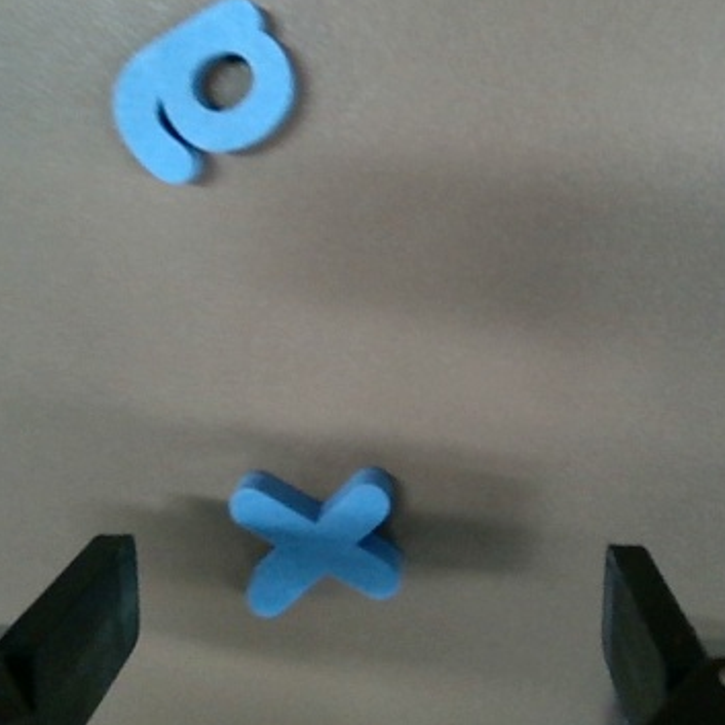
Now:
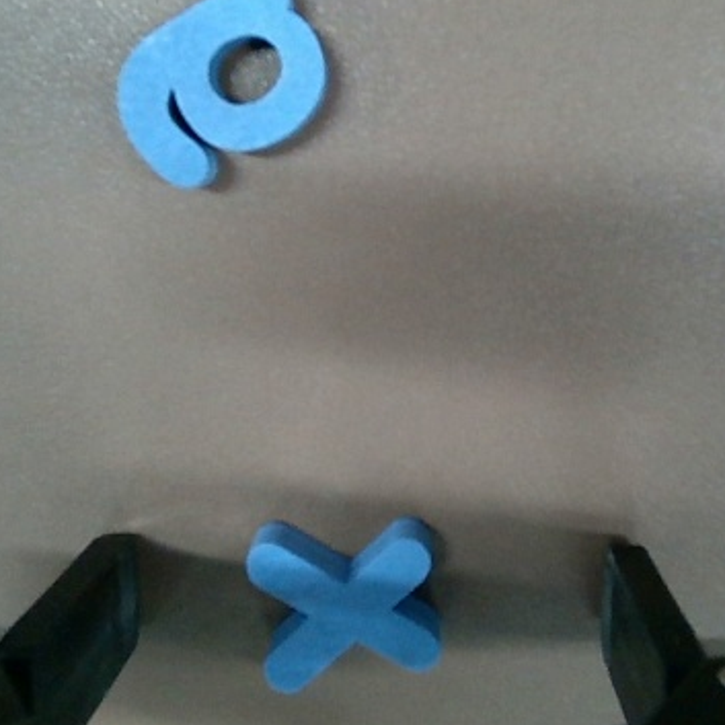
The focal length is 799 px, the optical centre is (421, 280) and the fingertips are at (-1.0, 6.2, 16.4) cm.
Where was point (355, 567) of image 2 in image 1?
[324, 509]
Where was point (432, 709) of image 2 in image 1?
[393, 632]
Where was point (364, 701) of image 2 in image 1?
[334, 623]
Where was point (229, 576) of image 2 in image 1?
[215, 513]
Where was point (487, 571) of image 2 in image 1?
[444, 512]
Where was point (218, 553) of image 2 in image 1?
[207, 494]
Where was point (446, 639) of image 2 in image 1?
[405, 571]
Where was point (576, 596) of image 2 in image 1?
[520, 535]
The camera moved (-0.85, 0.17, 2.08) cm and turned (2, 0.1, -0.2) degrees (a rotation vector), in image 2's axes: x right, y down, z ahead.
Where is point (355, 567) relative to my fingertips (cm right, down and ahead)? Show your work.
In image 1: (324, 509)
Lens distortion: small
Without the rotation = (324, 509) rotated by (-2, -0.1, 0.2) degrees = (321, 539)
Parallax in x = 321 - 355 = -34 px
Pixels from centre = 321 - 421 = -100 px
Depth = (focal length * move right - pixels from centre * move ahead) / parallax = (799 * (-0.85) - (-100) * 2.08) / (-34) = (-679.15 - (-208)) / (-34) = -471.15 / (-34) = 13.9 cm
Right of the camera = (x - centre x) * depth / focal length = (355 - 421) * 13.9 / 799 = -1.1 cm
Down from the camera = (y - centre y) * depth / focal length = (567 - 280) * 13.9 / 799 = 5.0 cm
Offset = (right, down, depth) - fingertips = (-1.1, 5.0, 13.9) - (-1.0, 6.2, 16.4) = (-0.1, -1.2, -2.5) cm
Between the fingers? maybe
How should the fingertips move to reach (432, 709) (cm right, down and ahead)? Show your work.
In image 1: (393, 632)
Lens distortion: small
Without the rotation = (393, 632) rotated by (-2, -0.1, 0.2) degrees = (390, 666)
Parallax in y = 666 - 709 = -43 px
Pixels from centre = 666 - 280 = 386 px
Depth = (focal length * move down - pixels from centre * move ahead) / parallax = (799 * 0.17 - 386 * 2.08) / (-43) = (135.83 - 802.88) / (-43) = -667.05 / (-43) = 15.5 cm
Right of the camera = (x - centre x) * depth / focal length = (432 - 421) * 15.5 / 799 = 0.2 cm
Down from the camera = (y - centre y) * depth / focal length = (709 - 280) * 15.5 / 799 = 8.3 cm
Offset = (right, down, depth) - fingertips = (0.2, 8.3, 15.5) - (-1.0, 6.2, 16.4) = (1.2, 2.1, -0.9) cm
Between the fingers? no
